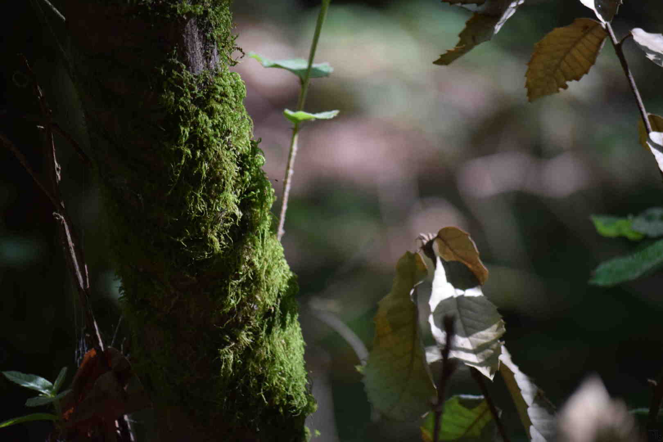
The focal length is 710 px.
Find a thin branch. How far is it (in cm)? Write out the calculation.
Position in the image: (65, 220)
Endpoints: (22, 55), (99, 352)
Apparent size = sqrt((99 - 22)^2 + (352 - 55)^2) = 307 px
True size: about 15.4 cm
Depth = focal length * true size / apparent size = 710 * 15.4 / 307 = 35.6 cm
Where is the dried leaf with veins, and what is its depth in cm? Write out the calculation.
Position in the image: (563, 57)
Endpoints: (527, 91), (600, 23)
Apparent size = sqrt((600 - 527)^2 + (91 - 23)^2) = 100 px
True size: about 5.4 cm
Depth = focal length * true size / apparent size = 710 * 5.4 / 100 = 38.3 cm
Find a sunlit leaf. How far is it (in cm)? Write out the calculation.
Position in the image: (399, 350)
Endpoints: (396, 419), (407, 252)
Apparent size = sqrt((407 - 396)^2 + (419 - 252)^2) = 167 px
True size: about 8.7 cm
Depth = focal length * true size / apparent size = 710 * 8.7 / 167 = 37.0 cm
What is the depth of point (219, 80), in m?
0.325
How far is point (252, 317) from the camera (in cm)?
34.2
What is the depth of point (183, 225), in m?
0.320
